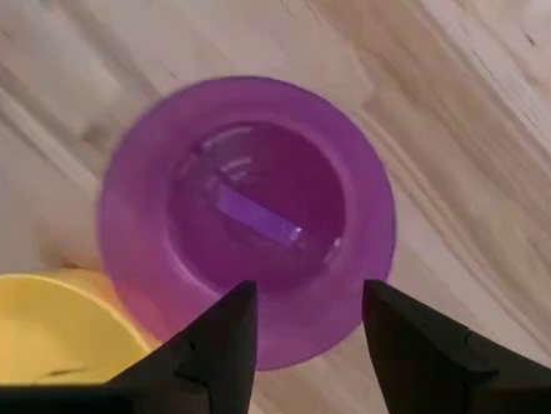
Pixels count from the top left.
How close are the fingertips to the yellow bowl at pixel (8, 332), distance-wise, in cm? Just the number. 19.1
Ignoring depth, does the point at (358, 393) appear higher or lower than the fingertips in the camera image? lower
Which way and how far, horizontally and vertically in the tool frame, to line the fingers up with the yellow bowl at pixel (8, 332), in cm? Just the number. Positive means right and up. (-15.6, -7.1)
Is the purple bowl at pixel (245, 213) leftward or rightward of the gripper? left
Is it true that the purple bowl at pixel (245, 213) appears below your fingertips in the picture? no
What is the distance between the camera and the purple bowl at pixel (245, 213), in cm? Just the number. 20.6
